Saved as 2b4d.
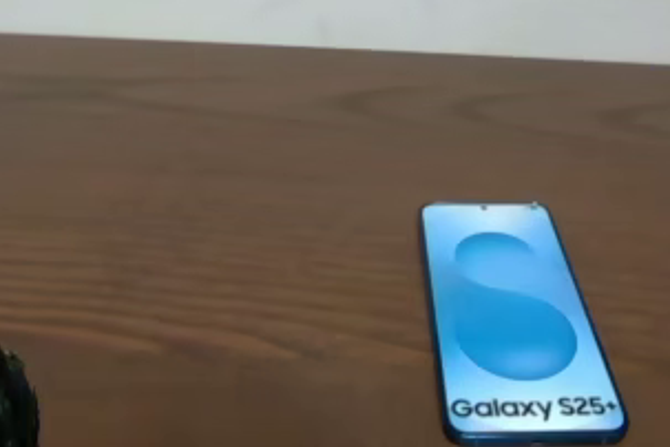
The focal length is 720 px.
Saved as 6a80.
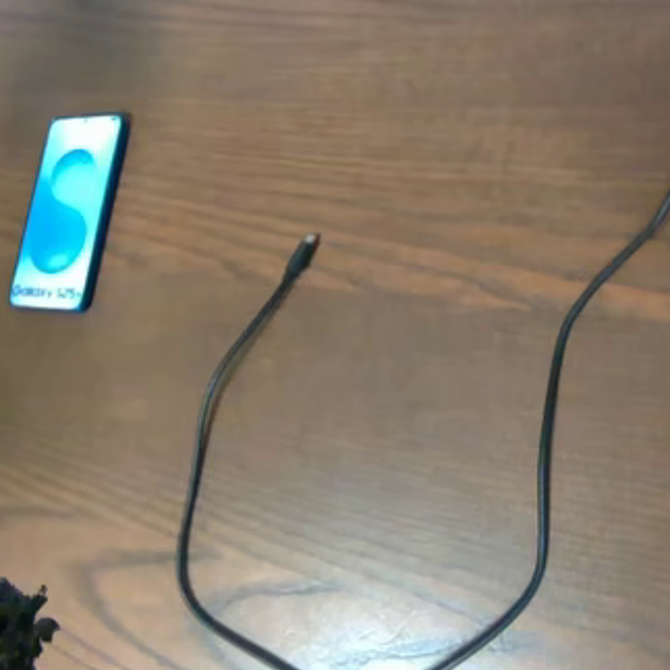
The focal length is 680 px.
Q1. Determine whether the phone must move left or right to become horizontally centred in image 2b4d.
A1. left

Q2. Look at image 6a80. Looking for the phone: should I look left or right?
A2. left

